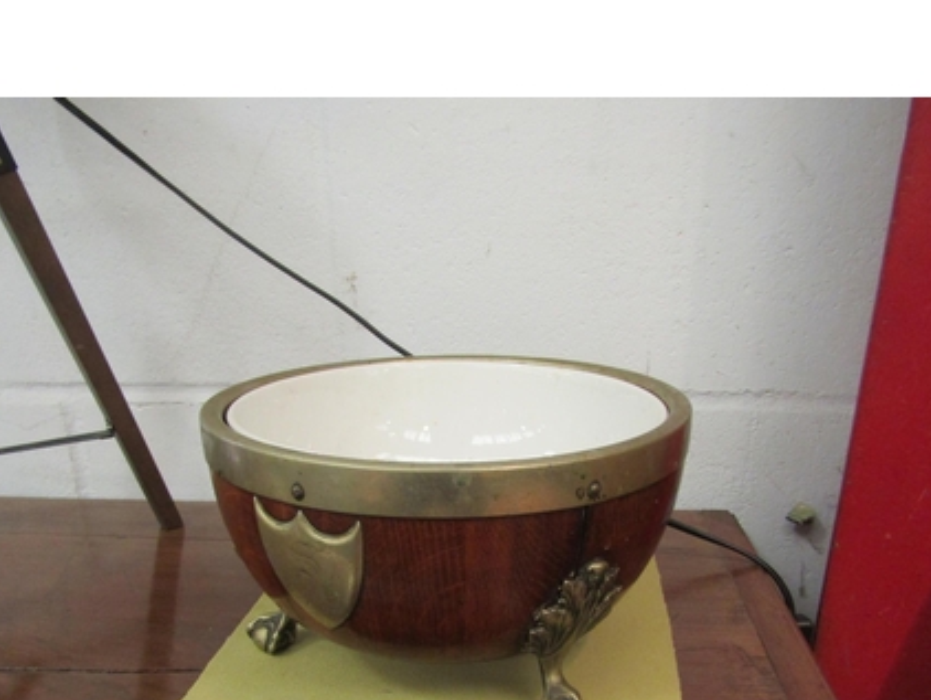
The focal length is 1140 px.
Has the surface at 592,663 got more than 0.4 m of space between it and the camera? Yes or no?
Yes.
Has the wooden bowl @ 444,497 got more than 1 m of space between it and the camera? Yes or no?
No.
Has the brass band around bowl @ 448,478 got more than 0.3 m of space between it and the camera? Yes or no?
Yes.
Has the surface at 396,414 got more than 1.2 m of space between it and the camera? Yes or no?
No.
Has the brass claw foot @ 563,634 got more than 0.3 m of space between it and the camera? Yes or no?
Yes.
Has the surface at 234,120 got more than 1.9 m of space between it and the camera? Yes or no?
No.
